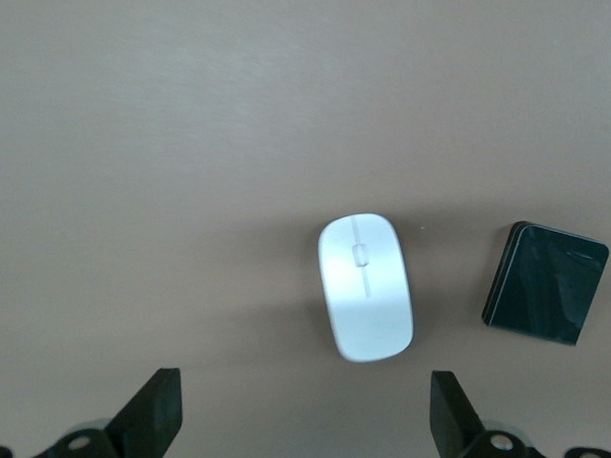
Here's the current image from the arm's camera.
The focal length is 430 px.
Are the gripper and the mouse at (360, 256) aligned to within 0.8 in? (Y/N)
N.

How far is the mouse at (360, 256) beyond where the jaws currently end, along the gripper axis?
Approximately 5.6 in.

